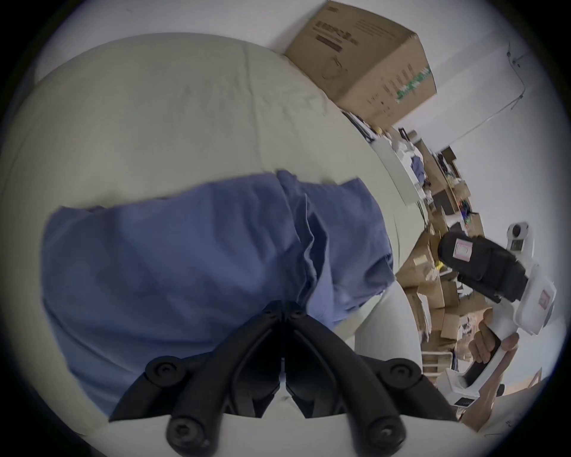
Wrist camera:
[request] I'd like the distance from the camera to the spot at (194, 222).
[reply] 128 mm
[request] the depth at the spot at (425, 309)?
[reply] 780 mm
[request] From where this photo was taken, how far away is the spot at (179, 317)?
[reply] 98 mm
[request] Relative to the camera, is the spot at (393, 286) farther off than the spot at (141, 219)? Answer yes or no.
[reply] Yes
[request] I need to know which is nearer the camera, the spot at (280, 234) or the spot at (401, 313).
[reply] The spot at (280, 234)
[request] What's the length of the vector from the spot at (179, 317) to the spot at (141, 219)?
[reply] 83 mm
